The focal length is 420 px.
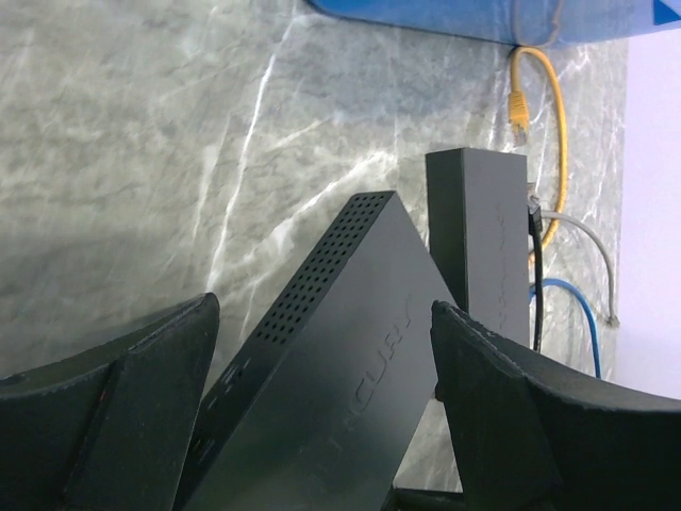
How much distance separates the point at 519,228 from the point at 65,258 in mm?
277

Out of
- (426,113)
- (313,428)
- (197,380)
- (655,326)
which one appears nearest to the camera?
(197,380)

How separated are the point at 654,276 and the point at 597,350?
22.9 centimetres

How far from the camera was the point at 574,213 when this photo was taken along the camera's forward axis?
483mm

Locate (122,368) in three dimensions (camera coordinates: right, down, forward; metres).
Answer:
(-0.045, 0.023, 0.085)

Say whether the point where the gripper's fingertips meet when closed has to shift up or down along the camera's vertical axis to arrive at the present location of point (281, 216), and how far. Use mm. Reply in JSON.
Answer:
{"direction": "up", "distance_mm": 35}

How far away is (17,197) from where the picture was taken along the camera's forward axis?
0.111 metres

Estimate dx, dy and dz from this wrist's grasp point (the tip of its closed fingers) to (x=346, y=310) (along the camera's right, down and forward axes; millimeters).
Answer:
(9, 3, 19)

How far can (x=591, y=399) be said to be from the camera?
0.066 metres

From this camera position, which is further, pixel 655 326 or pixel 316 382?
pixel 655 326

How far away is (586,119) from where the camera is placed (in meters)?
0.510

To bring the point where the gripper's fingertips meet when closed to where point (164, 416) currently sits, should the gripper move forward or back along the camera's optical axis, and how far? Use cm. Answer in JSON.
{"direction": "back", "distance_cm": 4.3}

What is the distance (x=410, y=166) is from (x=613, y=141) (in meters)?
0.546

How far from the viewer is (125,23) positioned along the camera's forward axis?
0.129m

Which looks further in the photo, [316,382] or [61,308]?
[316,382]

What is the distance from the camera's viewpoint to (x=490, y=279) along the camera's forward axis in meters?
0.267

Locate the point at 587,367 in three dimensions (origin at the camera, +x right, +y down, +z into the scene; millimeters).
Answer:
(334, 147, 554)

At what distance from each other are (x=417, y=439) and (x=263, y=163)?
19.2cm

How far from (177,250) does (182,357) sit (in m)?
0.042

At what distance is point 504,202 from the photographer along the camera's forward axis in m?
0.279

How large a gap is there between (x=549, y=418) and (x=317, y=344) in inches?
4.00

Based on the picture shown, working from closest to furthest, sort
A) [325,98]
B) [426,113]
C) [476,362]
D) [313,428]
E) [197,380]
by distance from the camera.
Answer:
1. [476,362]
2. [197,380]
3. [313,428]
4. [325,98]
5. [426,113]

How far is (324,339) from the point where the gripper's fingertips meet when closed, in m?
0.017

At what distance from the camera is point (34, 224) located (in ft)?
0.374

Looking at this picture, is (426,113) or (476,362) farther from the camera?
(426,113)

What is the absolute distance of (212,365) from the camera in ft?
0.508

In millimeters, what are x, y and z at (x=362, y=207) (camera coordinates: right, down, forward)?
(11, -24, 198)
